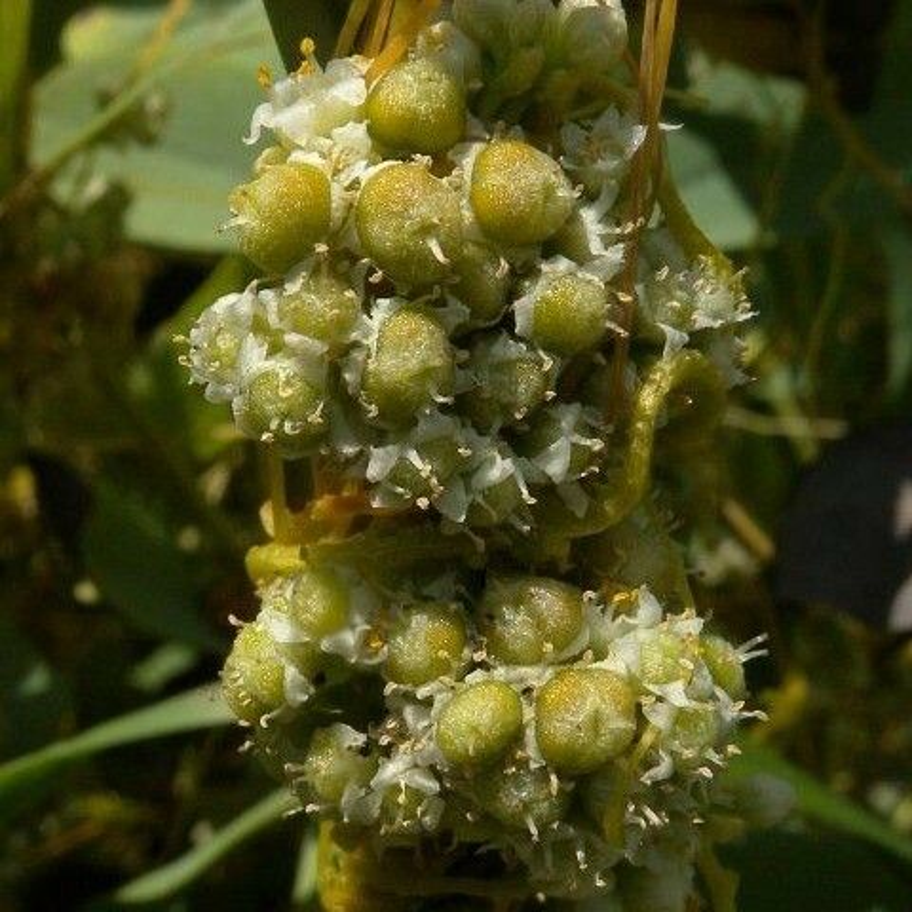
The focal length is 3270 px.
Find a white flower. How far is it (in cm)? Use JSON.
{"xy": [312, 103], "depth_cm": 8.7}
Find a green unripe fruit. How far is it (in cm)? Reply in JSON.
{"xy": [409, 223], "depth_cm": 8.3}
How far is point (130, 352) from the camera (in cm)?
13.0
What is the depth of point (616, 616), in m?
0.089
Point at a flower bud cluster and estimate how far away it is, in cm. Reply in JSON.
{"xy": [498, 721], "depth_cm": 8.5}
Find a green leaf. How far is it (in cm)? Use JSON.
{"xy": [206, 852], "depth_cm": 11.4}
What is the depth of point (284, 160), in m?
0.087
